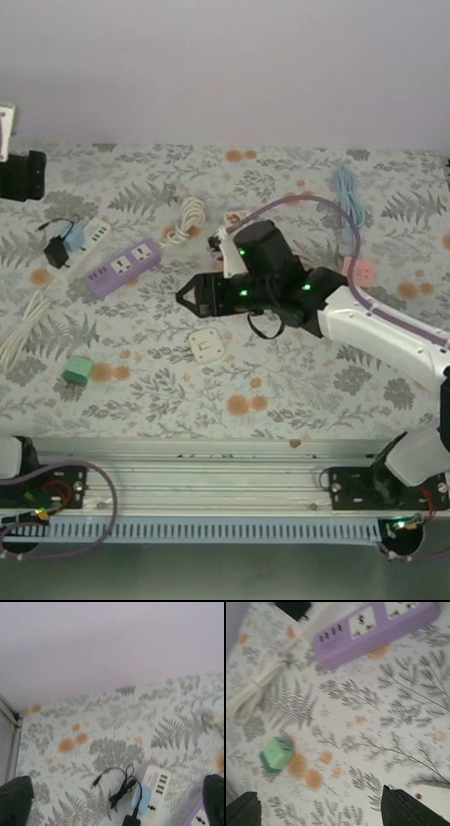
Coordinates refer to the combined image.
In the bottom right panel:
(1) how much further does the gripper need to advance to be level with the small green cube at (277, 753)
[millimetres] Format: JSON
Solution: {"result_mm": 207}
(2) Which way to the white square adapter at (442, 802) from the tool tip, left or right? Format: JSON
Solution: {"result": "right"}
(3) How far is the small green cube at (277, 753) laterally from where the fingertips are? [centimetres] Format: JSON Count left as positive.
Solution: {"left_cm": 7.3}
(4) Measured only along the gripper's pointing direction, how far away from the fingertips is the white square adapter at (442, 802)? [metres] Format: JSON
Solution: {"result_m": 0.081}
